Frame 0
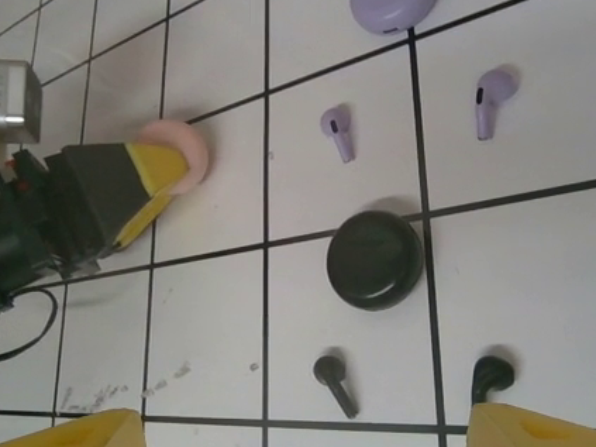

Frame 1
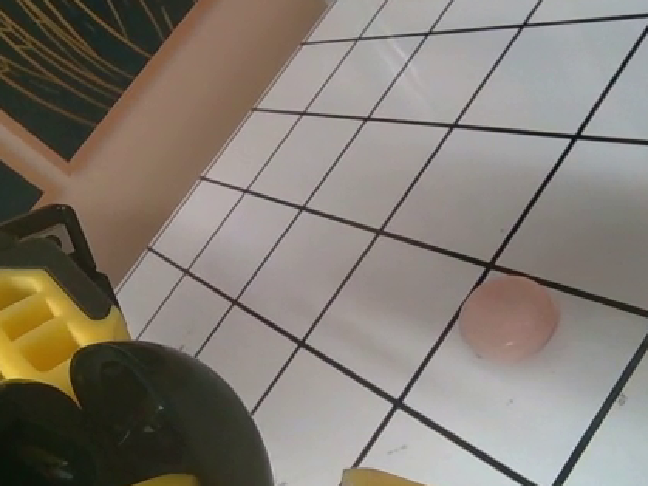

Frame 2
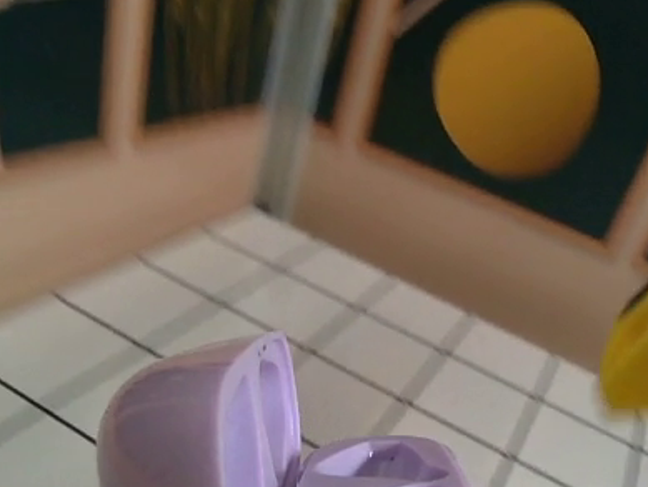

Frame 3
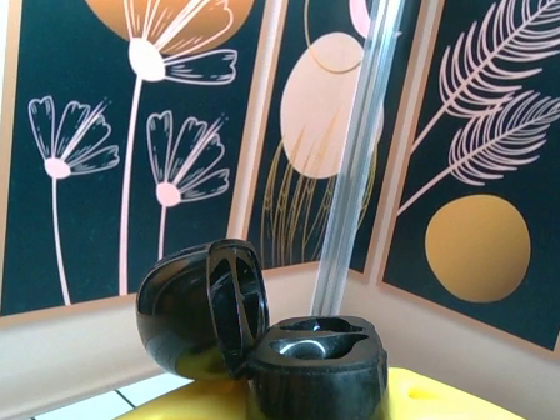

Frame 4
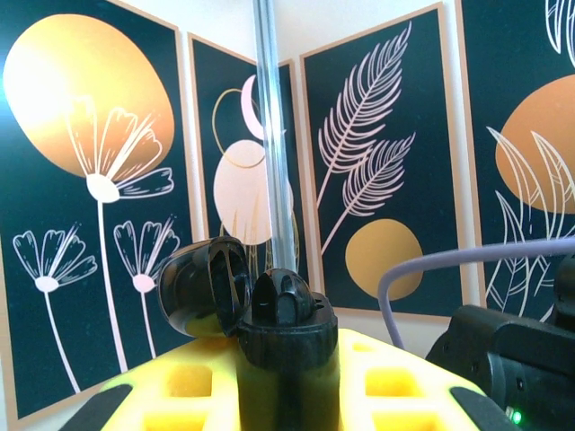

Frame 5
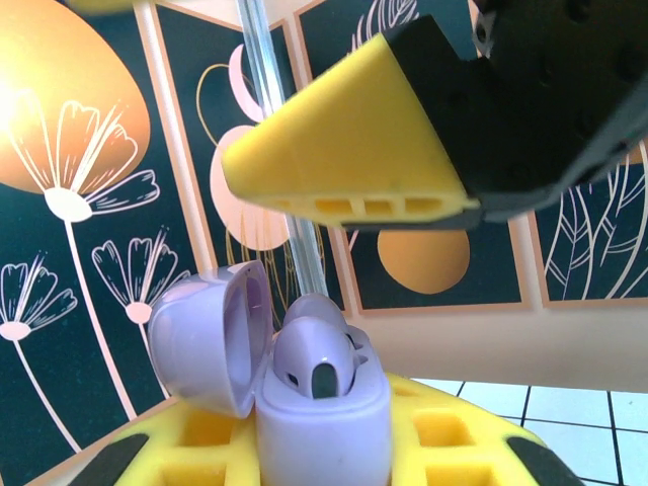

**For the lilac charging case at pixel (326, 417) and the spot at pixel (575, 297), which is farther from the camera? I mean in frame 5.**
the spot at pixel (575, 297)

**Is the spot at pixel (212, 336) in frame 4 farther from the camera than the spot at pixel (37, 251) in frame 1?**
no

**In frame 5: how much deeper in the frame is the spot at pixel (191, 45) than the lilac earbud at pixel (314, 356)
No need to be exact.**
26 inches

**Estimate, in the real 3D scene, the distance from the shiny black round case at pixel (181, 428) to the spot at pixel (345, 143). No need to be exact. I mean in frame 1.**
19 inches

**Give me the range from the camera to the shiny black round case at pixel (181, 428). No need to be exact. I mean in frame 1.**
3 inches

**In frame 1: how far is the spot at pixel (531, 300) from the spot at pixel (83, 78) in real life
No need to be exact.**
21 inches

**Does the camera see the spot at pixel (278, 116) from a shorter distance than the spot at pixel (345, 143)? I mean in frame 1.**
no

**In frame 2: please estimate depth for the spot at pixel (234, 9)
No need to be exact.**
27 inches

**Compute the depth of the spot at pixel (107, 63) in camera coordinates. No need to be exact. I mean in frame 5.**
23 inches

